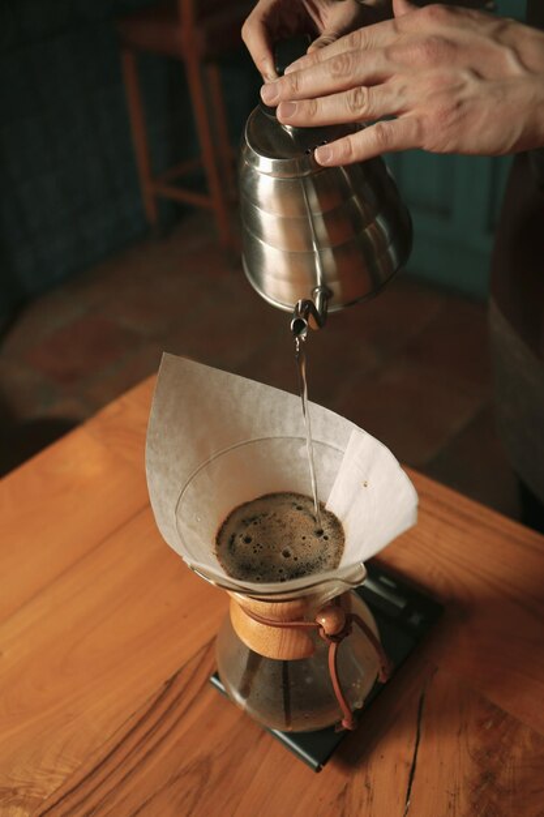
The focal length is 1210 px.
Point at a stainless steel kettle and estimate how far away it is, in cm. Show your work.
Pixel: (315, 222)
Endpoints: (257, 107), (356, 300)
Apparent span = sqrt((356 - 257)**2 + (300 - 107)**2) = 217 px
Physical span ~ 13.8 cm
Distance from the camera = focal length * physical span / apparent span = 1210 * 13.8 / 217 = 76.9 cm
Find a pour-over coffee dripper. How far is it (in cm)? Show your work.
Pixel: (291, 612)
Endpoints: (236, 445), (322, 727)
Apparent span = sqrt((322 - 236)**2 + (727 - 445)**2) = 295 px
Physical span ~ 20.2 cm
Distance from the camera = focal length * physical span / apparent span = 1210 * 20.2 / 295 = 82.9 cm
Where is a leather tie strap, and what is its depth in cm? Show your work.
Pixel: (334, 637)
Endpoints: (244, 607), (381, 683)
Apparent span = sqrt((381 - 244)**2 + (683 - 607)**2) = 157 px
Physical span ~ 10.0 cm
Distance from the camera = focal length * physical span / apparent span = 1210 * 10.0 / 157 = 77.1 cm
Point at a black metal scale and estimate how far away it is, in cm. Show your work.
Pixel: (395, 640)
Endpoints: (299, 757), (414, 587)
Apparent span = sqrt((414 - 299)**2 + (757 - 587)**2) = 205 px
Physical span ~ 15.3 cm
Distance from the camera = focal length * physical span / apparent span = 1210 * 15.3 / 205 = 90.3 cm
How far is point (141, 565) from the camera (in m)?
0.978
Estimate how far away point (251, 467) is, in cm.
86.0
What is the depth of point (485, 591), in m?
0.925
